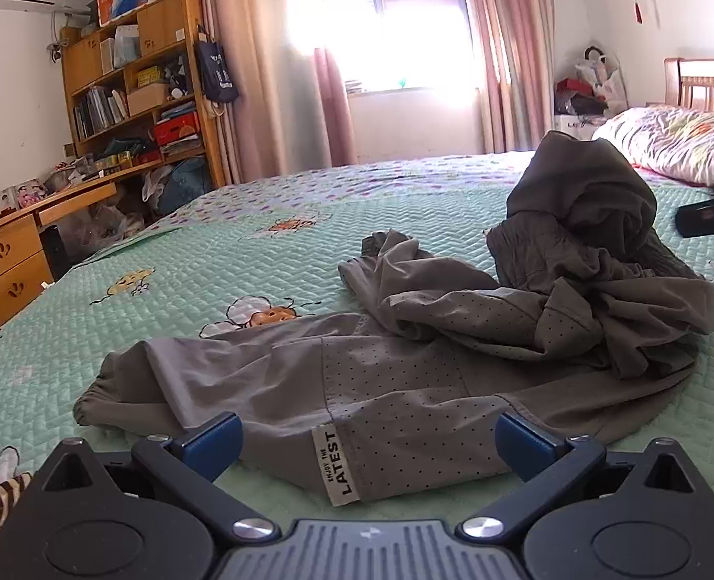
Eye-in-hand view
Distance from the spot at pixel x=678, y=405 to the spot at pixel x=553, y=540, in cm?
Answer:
21.2
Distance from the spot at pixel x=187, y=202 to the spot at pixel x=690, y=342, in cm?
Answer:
226.7
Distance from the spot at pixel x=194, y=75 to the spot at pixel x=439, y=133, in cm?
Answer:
150.2
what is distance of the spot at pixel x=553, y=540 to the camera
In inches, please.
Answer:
1.9
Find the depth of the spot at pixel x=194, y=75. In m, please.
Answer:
1.806
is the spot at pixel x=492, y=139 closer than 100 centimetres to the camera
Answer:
No
